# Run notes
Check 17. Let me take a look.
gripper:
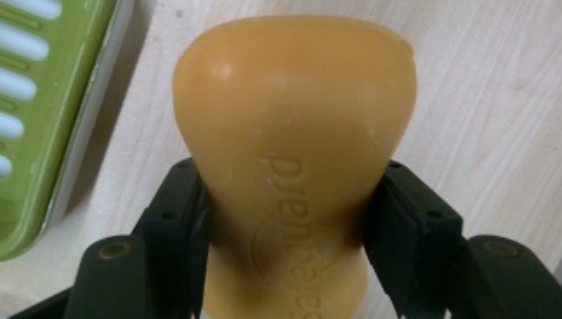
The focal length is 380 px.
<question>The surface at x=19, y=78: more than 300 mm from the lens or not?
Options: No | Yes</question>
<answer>No</answer>
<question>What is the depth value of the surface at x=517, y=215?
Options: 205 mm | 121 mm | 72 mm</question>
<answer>205 mm</answer>
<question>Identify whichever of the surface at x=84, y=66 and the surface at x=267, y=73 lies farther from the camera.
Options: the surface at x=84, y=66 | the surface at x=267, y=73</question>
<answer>the surface at x=84, y=66</answer>
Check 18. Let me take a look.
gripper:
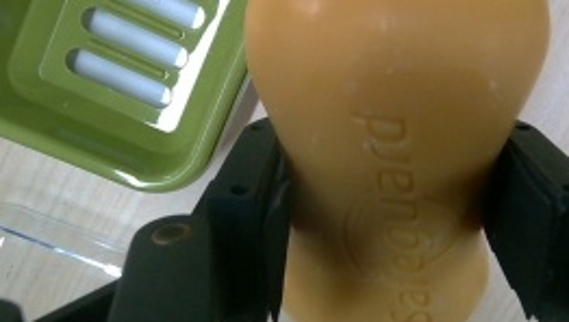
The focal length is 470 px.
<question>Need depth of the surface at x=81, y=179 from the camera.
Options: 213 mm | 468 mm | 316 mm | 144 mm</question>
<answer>213 mm</answer>
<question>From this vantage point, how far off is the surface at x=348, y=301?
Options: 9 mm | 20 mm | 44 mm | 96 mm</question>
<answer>96 mm</answer>
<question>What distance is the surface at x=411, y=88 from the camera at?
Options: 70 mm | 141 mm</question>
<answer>70 mm</answer>
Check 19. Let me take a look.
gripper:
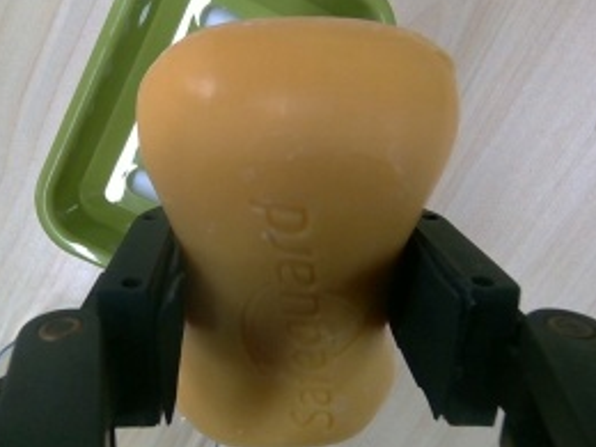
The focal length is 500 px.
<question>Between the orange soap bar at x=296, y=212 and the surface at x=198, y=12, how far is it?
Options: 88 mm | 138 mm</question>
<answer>138 mm</answer>
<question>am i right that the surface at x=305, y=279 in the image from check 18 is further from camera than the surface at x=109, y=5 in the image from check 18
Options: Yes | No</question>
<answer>No</answer>
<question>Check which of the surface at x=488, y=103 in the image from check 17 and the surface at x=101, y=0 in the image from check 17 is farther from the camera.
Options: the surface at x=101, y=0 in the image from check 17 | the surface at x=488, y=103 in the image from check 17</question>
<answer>the surface at x=488, y=103 in the image from check 17</answer>
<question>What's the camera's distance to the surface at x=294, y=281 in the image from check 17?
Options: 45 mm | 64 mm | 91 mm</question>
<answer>91 mm</answer>
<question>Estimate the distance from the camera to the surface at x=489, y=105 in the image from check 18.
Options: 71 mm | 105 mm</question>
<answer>71 mm</answer>
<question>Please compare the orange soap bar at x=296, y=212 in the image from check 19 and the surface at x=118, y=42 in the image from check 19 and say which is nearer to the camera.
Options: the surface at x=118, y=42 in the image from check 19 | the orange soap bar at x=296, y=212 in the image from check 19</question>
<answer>the orange soap bar at x=296, y=212 in the image from check 19</answer>
